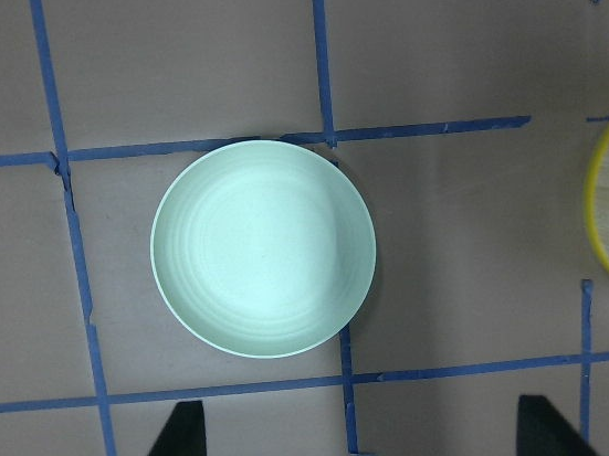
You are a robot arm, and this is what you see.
Pixel (386, 124) — depth? [cm] Digits only.
=> 46.5
Say the depth of pixel (564, 140). [cm] Digits only.
=> 46.7
Distance of pixel (291, 184) relative to pixel (386, 124)? [cm] Digits only.
=> 10.2
Find the depth of pixel (291, 184). [cm] Digits only.
=> 47.4
So how far away from us is pixel (559, 297) in this picture? [cm] Digits only.
=> 50.6
depth of pixel (566, 64)
[cm] Digits only.
=> 45.0
